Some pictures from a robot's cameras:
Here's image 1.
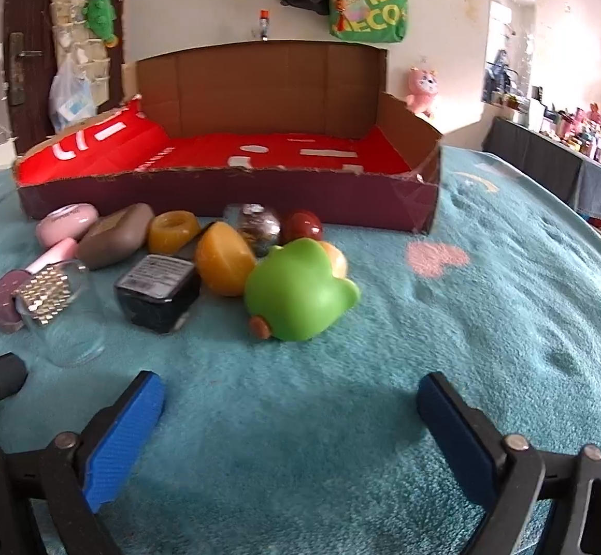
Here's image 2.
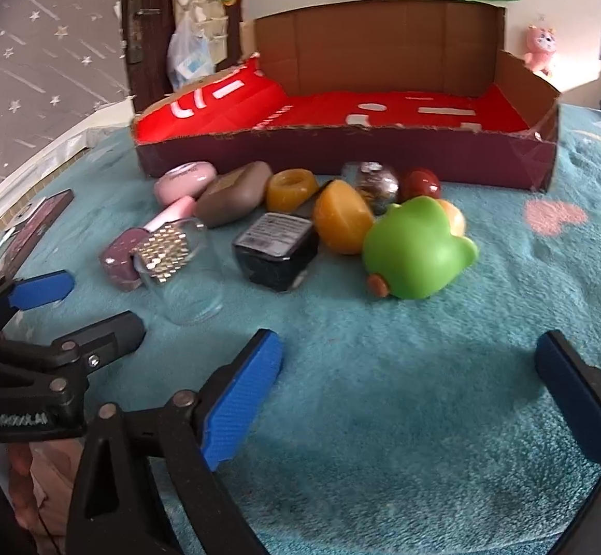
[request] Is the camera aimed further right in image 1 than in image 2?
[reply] Yes
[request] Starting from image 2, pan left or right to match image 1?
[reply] Right
